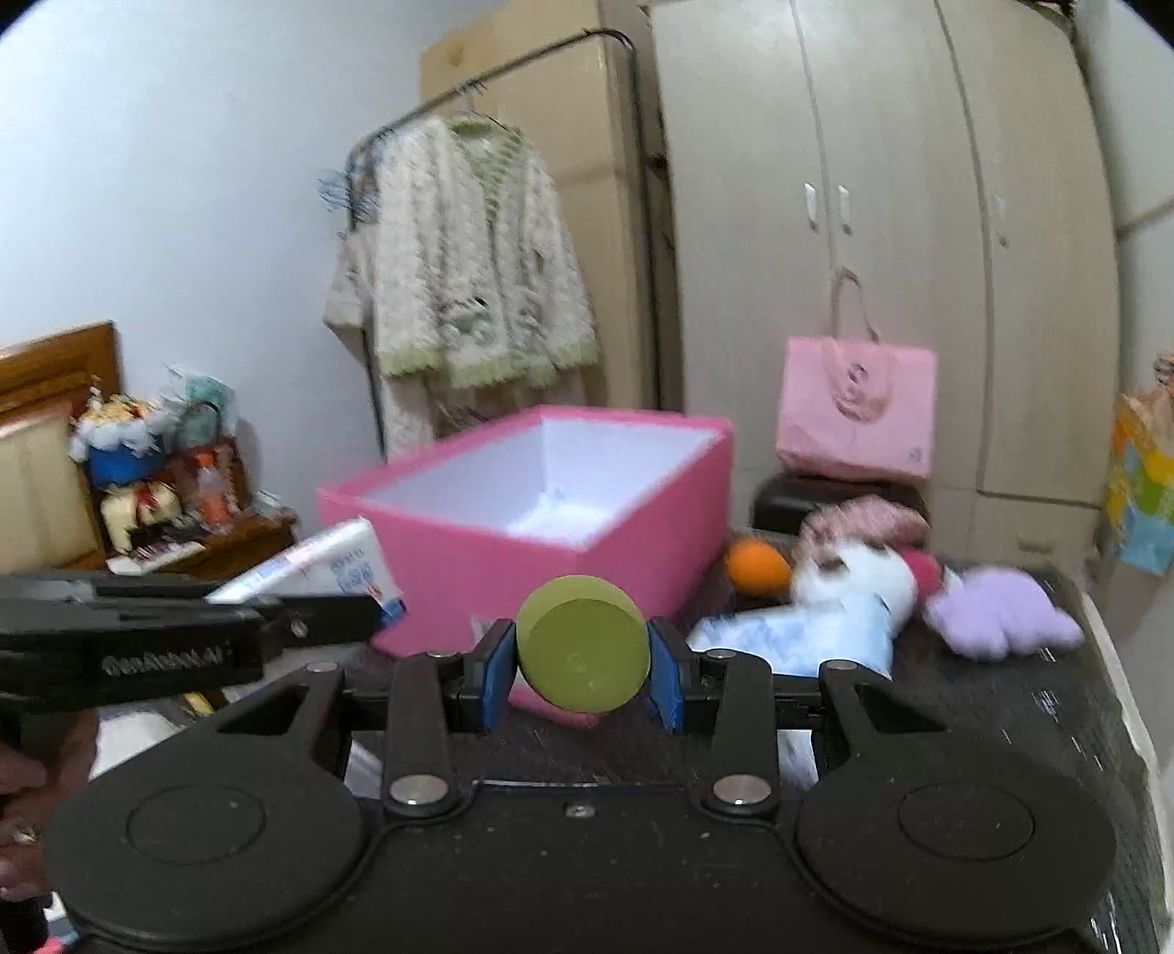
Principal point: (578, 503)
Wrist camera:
Prompt: What are the coordinates, in inches, of the orange ball in a camera-centered frame with axes x right, y down, z forward?
Response: [5.1, 1.6, 15.2]

Prompt: Tell me the x, y and z of the white plush toy as seen from the camera, in inches, with x right, y down, z forward.
Response: [6.6, 1.6, 11.7]

Prompt: Identify the purple plush and give its position relative to the camera as x, y, z in inches, using the axes x right, y down, z forward.
Response: [10.6, 2.5, 10.7]

Prompt: Provide the 3D position vector of the green makeup sponge in the camera's frame, axes x right, y down, z forward, in inches.
Response: [0.1, 1.3, 5.1]

